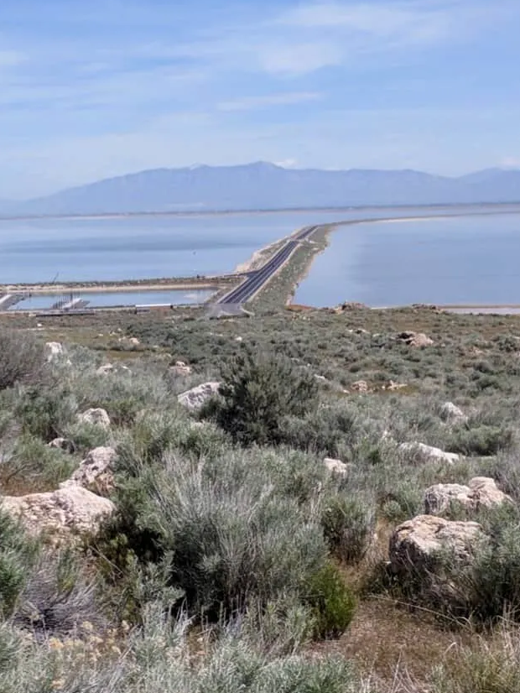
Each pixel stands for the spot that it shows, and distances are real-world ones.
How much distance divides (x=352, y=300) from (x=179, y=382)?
187ft

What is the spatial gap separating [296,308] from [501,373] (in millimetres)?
35787

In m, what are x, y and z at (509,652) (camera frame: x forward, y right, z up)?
(2.90, 0.96, -1.18)

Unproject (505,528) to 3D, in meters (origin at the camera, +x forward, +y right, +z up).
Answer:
(4.14, 1.34, -0.99)

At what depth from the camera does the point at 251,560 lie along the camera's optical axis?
12.4 feet

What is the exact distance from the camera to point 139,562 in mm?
4094

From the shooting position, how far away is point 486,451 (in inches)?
376

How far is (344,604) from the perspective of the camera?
3.74 metres

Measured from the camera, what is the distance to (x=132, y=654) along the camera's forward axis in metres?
2.72

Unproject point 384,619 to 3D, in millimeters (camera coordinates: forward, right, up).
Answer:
(3871, 641, -1405)

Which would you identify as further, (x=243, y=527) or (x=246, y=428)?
(x=246, y=428)

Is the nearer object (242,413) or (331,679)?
(331,679)

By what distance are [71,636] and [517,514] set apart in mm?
2644

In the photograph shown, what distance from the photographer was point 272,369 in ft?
30.9

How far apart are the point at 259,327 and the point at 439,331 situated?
342 inches

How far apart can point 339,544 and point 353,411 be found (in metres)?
4.76

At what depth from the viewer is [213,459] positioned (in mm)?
5476

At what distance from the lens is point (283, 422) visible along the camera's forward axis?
8.82 metres

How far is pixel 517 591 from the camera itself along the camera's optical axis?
386 centimetres

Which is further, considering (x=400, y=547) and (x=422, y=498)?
(x=422, y=498)

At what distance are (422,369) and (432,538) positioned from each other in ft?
60.9

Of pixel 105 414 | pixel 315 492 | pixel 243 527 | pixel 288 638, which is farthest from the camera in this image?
pixel 105 414

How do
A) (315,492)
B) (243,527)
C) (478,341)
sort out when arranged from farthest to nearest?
(478,341) > (315,492) > (243,527)
